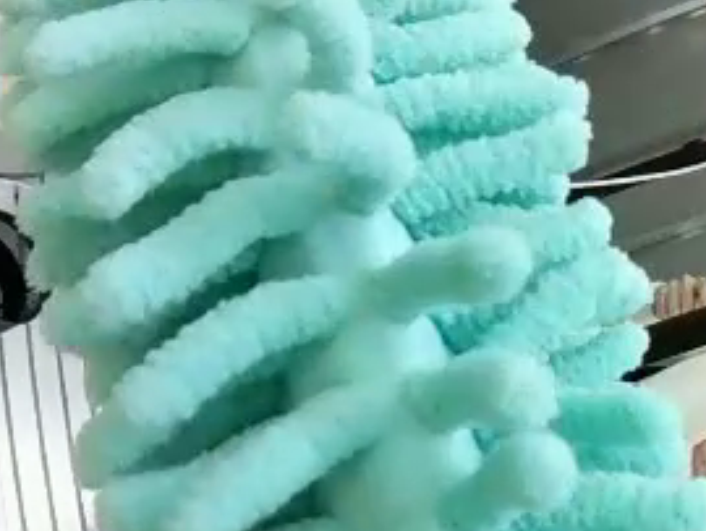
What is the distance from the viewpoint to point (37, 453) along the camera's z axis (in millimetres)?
696

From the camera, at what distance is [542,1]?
276.6 cm

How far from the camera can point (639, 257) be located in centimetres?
246.0

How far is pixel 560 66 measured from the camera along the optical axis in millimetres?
2686

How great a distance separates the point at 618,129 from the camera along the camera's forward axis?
2573mm

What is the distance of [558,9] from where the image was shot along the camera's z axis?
273.4cm

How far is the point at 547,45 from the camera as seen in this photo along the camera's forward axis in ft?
8.974

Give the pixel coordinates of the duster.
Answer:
(354, 362)
